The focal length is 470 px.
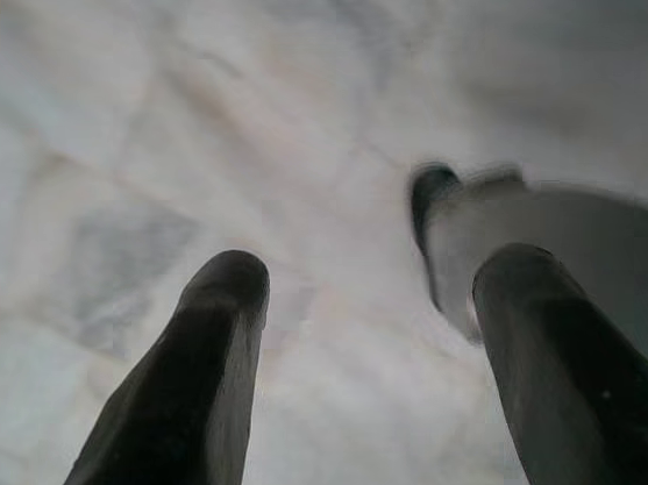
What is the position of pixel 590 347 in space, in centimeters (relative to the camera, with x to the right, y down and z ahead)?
(3.8, 1.5, 6.6)

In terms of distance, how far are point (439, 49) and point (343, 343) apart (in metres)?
0.374

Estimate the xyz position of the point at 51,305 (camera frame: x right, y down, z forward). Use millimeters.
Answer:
(-374, 87, 647)

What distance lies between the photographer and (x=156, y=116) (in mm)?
598

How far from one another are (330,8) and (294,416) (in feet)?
1.686

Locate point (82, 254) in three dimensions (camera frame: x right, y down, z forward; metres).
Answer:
(-0.324, 0.016, 0.632)

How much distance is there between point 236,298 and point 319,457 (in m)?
0.611

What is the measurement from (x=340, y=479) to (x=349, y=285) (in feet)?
0.886

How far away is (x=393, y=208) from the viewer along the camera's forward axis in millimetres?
570

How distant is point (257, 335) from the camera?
0.100m

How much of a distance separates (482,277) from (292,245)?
1.629 ft

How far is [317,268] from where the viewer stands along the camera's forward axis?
1.941 feet

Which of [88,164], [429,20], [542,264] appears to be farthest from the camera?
[88,164]

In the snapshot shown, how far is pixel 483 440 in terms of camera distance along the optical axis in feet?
1.942

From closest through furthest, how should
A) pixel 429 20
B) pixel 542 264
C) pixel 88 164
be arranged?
pixel 542 264 → pixel 429 20 → pixel 88 164

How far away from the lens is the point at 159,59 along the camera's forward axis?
1.936 ft

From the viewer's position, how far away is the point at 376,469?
61.4cm

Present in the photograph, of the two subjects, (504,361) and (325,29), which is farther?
(325,29)

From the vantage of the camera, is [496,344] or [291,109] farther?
[291,109]

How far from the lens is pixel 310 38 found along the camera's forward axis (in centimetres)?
56.1

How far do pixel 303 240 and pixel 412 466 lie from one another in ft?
1.096

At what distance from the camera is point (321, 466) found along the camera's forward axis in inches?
24.53

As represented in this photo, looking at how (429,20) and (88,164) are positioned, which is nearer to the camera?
(429,20)
